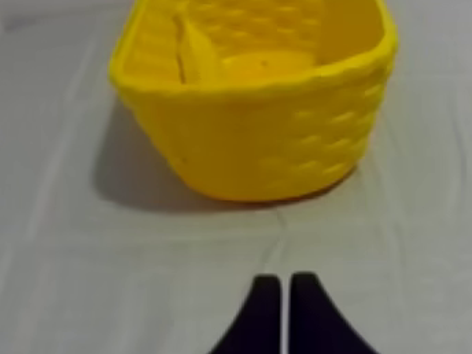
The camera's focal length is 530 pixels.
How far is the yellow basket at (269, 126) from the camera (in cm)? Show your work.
True size ≈ 18.6 cm
Edges: (109, 74), (390, 74)
Apparent size = 390 - 109 = 281 px
Depth = focal length * true size / apparent size = 530 * 18.6 / 281 = 35.1 cm
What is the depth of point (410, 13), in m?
0.60
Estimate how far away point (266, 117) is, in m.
0.32
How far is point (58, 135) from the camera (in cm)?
48.8
